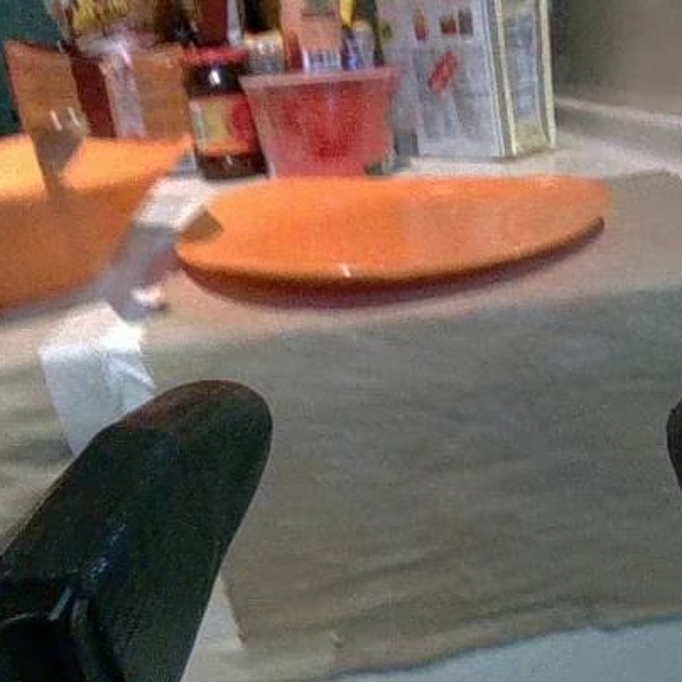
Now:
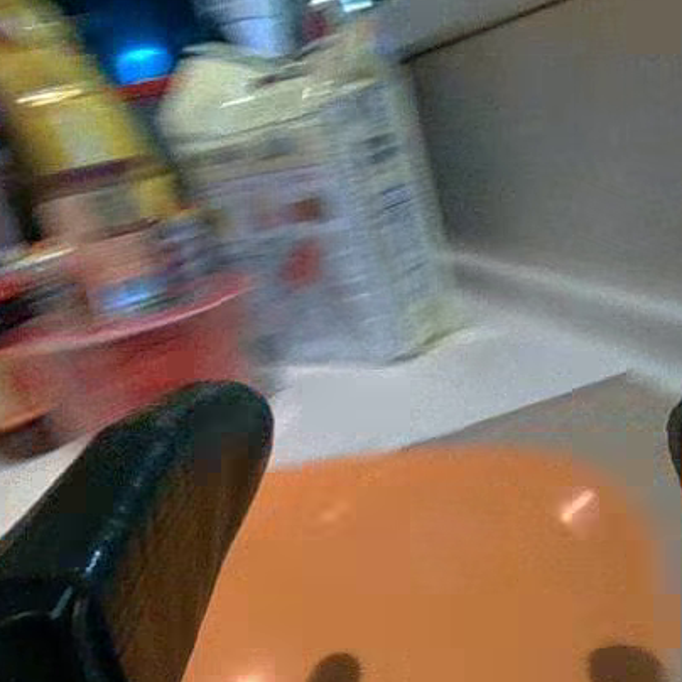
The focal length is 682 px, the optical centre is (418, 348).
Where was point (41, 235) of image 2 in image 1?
[262, 28]
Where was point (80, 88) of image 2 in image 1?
out of view
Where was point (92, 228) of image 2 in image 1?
[297, 11]
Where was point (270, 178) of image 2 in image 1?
out of view
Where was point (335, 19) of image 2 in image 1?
out of view
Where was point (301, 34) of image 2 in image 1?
out of view
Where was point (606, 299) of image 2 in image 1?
[668, 125]
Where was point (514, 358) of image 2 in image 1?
[587, 165]
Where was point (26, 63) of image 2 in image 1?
out of view
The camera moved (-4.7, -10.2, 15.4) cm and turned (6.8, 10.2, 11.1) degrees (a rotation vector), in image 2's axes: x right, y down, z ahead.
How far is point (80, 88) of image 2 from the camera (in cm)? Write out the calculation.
Match in image 1: out of view, so can't triangulate
Estimated depth ≈ 44.2 cm
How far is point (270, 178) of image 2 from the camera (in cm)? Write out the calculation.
Match in image 1: out of view, so can't triangulate
Estimated depth ≈ 41.9 cm
